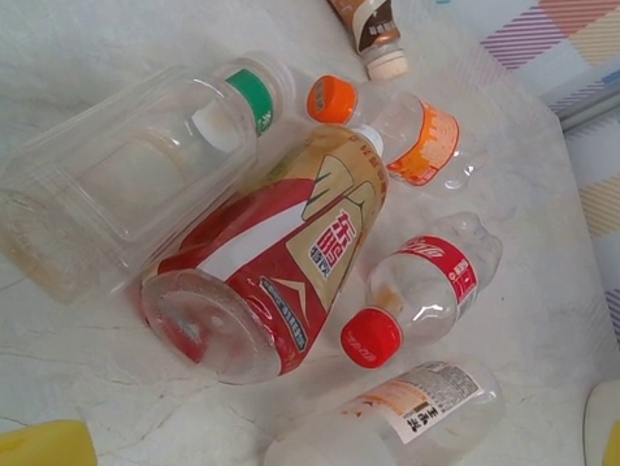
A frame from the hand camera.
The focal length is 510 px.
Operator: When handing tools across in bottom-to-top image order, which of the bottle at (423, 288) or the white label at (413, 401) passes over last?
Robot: the bottle
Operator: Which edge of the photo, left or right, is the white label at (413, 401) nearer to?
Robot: right
